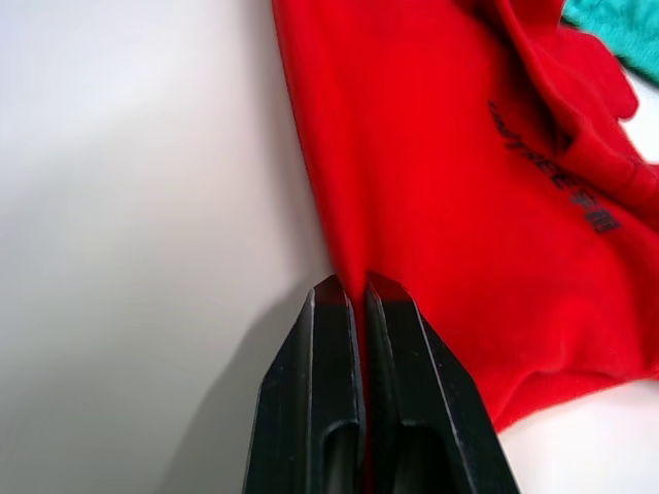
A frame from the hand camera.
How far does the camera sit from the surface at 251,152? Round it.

About 4 in.

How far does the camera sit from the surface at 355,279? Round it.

About 4 in.

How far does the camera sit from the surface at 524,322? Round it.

About 4 in.

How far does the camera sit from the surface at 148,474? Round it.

About 3 in.

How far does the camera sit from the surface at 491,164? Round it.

About 6 in.

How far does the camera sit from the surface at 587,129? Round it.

About 6 in.

